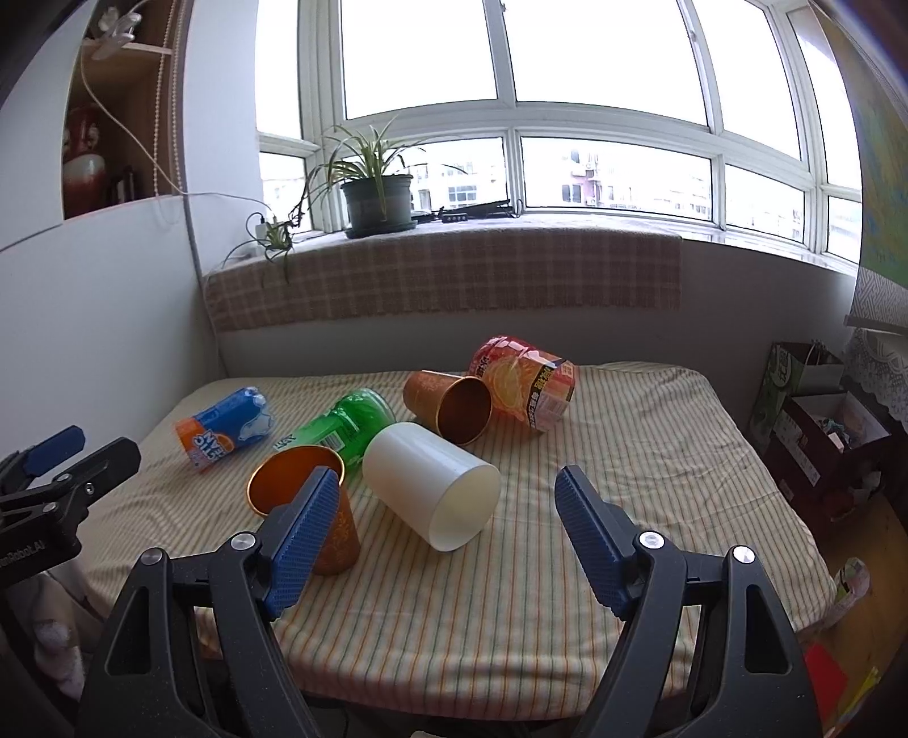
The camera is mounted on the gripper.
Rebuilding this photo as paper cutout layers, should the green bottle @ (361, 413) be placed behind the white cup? Yes
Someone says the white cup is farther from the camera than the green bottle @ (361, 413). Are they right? No
